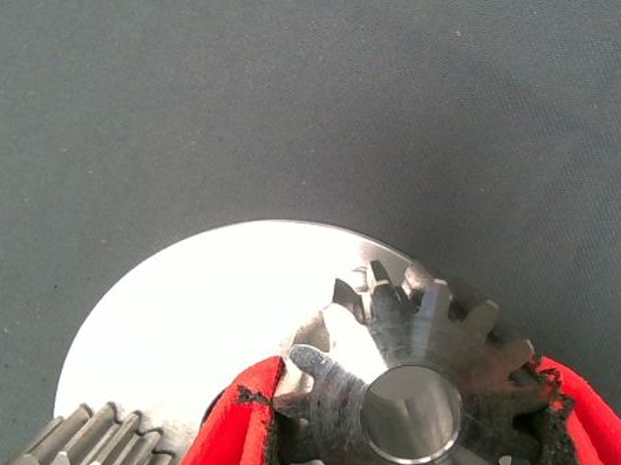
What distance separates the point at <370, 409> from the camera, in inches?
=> 3.0 inches
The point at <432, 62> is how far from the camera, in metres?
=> 0.146 metres
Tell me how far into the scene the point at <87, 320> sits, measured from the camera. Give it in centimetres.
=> 15.5 centimetres
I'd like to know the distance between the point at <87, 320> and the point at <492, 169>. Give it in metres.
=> 0.124 metres
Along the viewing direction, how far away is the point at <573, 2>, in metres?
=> 0.140 metres
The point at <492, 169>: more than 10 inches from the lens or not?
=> No
